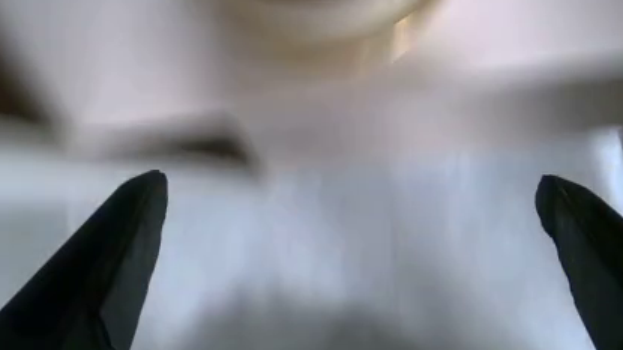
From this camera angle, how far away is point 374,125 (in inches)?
21.37

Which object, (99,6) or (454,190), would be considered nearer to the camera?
(99,6)

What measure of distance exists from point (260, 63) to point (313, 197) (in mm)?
414

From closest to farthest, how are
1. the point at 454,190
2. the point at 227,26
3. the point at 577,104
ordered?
1. the point at 227,26
2. the point at 577,104
3. the point at 454,190

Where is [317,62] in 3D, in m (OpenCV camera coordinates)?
(0.003, -0.065, 0.289)

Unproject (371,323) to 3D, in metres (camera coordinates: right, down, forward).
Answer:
(0.082, 0.204, 0.663)

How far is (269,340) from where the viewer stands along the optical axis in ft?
2.337

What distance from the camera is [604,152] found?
1.898ft

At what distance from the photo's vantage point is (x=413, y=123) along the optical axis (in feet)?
1.734

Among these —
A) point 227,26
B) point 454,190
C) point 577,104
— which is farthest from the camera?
point 454,190

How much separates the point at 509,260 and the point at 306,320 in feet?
0.944

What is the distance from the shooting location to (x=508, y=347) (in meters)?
0.601

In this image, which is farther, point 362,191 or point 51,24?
point 362,191

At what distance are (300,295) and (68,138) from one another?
1.436 feet

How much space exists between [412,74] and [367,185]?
0.412m

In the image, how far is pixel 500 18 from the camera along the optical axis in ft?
0.838

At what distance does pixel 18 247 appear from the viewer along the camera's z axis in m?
0.752

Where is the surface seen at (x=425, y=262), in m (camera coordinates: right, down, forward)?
(0.150, 0.115, 0.643)

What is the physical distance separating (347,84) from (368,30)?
3.2 centimetres

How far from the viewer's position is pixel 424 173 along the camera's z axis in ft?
2.129

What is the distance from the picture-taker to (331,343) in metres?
0.680

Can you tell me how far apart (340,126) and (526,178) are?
0.247 m

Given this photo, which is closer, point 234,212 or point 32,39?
point 32,39
